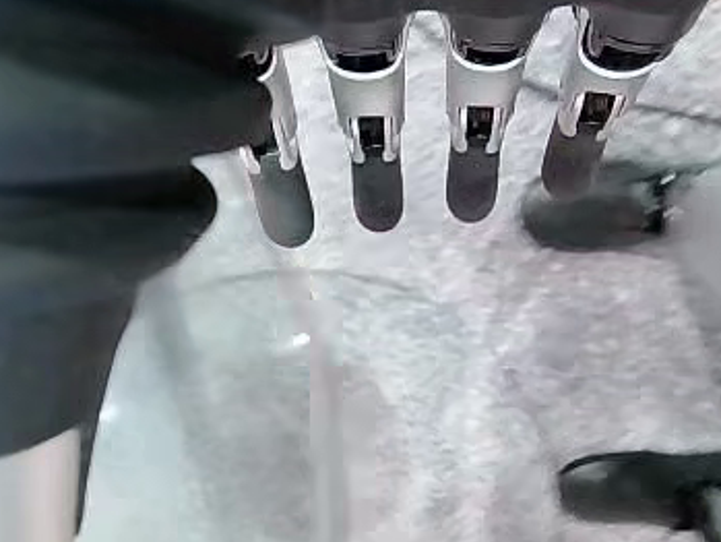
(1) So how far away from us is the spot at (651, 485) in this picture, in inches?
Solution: Roughly 22.2 in from the viewpoint.
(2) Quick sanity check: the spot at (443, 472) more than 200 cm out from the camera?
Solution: nope
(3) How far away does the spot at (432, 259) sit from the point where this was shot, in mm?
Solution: I'd estimate 620 mm.
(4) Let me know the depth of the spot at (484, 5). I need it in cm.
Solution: The depth is 8.4 cm.
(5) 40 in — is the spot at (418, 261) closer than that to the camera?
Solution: yep
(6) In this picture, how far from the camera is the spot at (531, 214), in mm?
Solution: Looks like 583 mm.
